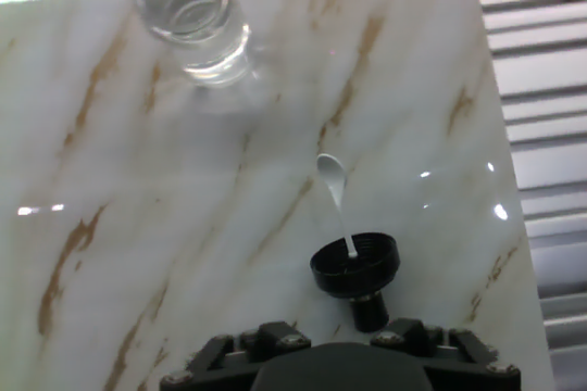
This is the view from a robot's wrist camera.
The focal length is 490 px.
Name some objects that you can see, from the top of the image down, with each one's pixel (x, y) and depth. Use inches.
- clear glass cup: [209, 39]; 13.1 in
- white plastic spoon: [329, 168]; 13.4 in

